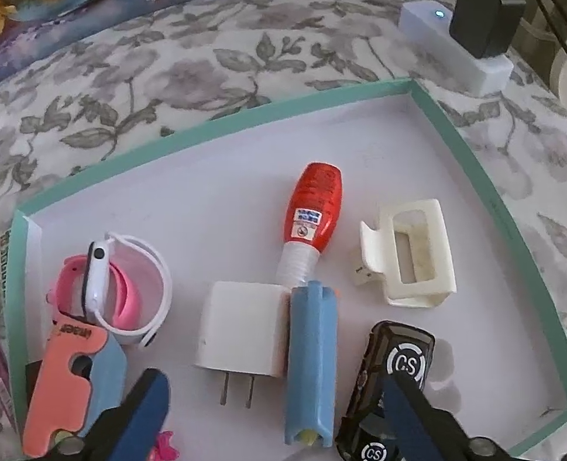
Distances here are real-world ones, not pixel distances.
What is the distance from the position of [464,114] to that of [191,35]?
0.266 m

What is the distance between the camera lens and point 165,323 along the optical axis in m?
0.186

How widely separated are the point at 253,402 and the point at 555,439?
181 millimetres

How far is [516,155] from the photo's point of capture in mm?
231

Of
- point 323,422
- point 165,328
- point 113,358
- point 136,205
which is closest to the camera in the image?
point 323,422

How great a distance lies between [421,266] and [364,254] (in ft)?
0.106

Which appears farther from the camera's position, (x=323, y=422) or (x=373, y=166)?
(x=373, y=166)

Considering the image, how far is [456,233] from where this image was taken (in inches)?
7.83

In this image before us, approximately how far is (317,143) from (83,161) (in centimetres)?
18.2

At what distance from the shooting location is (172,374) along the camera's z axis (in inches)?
6.81

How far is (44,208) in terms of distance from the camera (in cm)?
21.2

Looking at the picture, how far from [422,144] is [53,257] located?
0.265 meters

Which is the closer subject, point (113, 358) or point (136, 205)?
point (113, 358)

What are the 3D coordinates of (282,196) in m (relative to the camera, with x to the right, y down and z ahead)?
(0.000, -0.021, 0.217)

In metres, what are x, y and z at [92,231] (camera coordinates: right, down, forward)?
(-0.127, -0.002, 0.217)

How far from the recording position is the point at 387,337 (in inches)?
6.01

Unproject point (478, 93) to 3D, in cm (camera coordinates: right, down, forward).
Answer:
(16.6, -12.2, 26.1)

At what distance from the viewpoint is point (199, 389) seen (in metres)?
0.169

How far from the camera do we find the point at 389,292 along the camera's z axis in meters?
0.164

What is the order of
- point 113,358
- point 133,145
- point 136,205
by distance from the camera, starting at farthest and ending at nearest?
1. point 133,145
2. point 136,205
3. point 113,358

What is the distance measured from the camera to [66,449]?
0.060 meters

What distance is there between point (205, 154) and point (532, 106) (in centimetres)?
28.7

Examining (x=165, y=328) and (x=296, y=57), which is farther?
(x=296, y=57)
